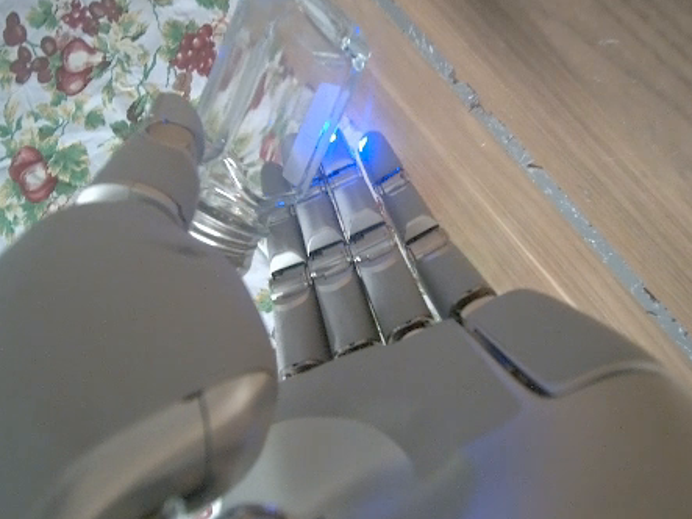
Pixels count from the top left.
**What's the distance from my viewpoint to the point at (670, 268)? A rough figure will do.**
Around 20 centimetres.

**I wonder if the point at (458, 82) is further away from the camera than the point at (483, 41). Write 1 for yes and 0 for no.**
1

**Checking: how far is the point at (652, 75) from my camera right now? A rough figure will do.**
Around 15 centimetres.

